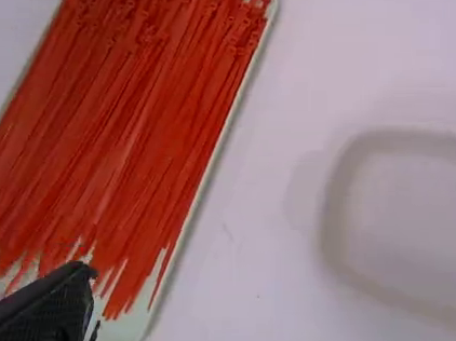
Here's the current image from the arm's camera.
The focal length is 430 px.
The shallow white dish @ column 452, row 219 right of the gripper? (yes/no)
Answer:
yes
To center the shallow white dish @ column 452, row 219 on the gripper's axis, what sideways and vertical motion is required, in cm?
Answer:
12 cm right, 14 cm down
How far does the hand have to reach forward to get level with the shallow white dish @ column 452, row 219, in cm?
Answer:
19 cm
